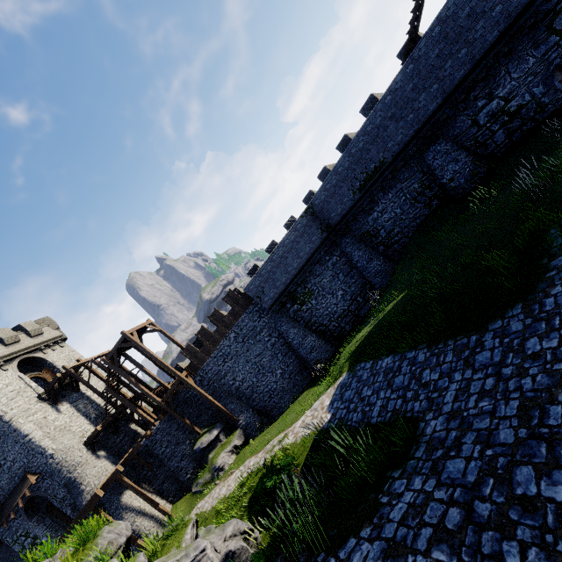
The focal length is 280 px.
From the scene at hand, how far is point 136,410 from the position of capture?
955 inches

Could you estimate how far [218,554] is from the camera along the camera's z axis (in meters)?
7.17

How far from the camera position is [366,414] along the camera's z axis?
29.9 ft

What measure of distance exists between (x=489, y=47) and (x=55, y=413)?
37.8 m

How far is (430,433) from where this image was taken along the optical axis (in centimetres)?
612

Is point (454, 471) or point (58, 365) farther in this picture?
point (58, 365)

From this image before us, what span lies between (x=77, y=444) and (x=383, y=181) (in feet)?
102

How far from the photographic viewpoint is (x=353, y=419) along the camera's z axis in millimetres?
9523

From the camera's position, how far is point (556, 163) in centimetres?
887

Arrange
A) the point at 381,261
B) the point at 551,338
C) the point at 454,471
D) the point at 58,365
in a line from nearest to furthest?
the point at 454,471
the point at 551,338
the point at 381,261
the point at 58,365

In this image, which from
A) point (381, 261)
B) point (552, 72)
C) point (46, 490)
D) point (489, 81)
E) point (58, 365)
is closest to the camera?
point (552, 72)

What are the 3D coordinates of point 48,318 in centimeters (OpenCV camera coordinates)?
(-2609, 419, 3156)

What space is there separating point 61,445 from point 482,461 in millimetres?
29443

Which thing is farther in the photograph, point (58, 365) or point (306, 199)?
point (58, 365)

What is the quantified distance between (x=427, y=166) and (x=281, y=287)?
1269cm

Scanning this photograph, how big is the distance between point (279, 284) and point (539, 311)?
17331 millimetres

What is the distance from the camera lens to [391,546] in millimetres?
4383

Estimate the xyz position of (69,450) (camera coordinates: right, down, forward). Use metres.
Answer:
(-16.97, 13.58, 22.58)

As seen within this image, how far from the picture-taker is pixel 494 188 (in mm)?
12188

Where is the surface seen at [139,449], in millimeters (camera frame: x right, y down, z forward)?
(-11900, 14110, 23578)

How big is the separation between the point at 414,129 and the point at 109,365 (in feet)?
90.5

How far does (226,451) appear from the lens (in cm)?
2205

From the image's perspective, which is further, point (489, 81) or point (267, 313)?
point (267, 313)
